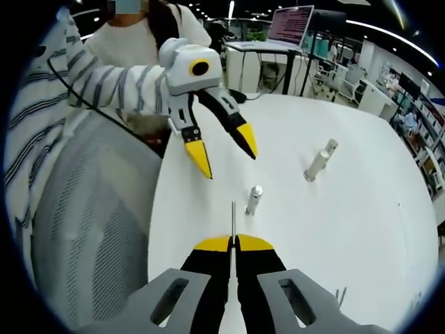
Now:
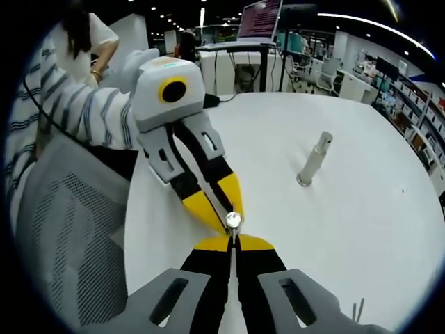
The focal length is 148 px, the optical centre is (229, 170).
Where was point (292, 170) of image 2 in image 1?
[300, 166]
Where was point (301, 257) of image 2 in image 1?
[297, 237]
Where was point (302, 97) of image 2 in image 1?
[320, 104]
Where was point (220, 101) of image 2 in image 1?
[247, 98]
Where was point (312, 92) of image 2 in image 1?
[333, 98]
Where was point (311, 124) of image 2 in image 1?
[323, 130]
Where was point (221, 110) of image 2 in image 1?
[246, 107]
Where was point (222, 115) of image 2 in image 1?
[246, 111]
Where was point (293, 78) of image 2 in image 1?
[316, 82]
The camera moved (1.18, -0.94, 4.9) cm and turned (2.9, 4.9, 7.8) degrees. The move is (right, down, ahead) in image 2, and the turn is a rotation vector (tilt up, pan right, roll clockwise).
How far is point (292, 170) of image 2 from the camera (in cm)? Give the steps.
Match in image 1: (300, 166)
Lens distortion: too large to triangulate
Depth ~ 22.3 cm
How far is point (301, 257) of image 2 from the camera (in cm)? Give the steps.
Match in image 1: (297, 237)
Lens distortion: too large to triangulate
Depth ~ 13.7 cm
